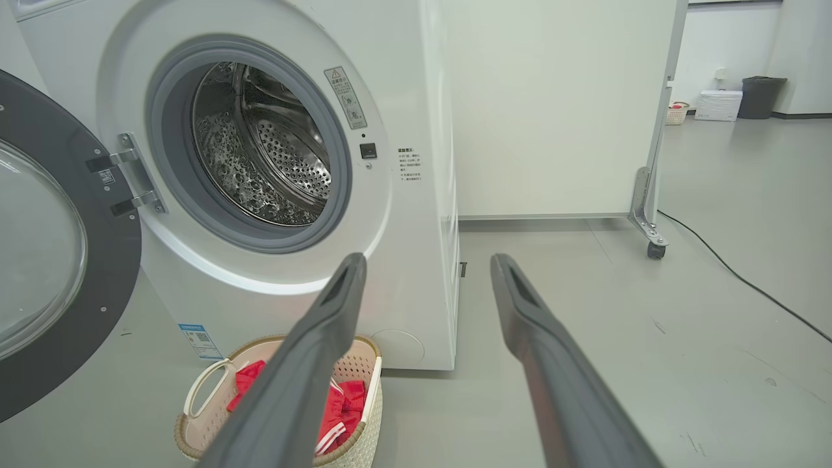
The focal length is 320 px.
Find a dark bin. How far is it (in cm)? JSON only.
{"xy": [758, 97], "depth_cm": 209.6}
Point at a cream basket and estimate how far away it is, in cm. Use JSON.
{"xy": [195, 442], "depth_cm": 42.6}
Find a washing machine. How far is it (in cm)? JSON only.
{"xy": [416, 97], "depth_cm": 37.9}
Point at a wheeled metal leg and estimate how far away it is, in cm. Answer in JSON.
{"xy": [650, 220], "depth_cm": 102.7}
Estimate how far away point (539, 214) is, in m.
1.06
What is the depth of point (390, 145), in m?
0.41
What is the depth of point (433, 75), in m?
0.40
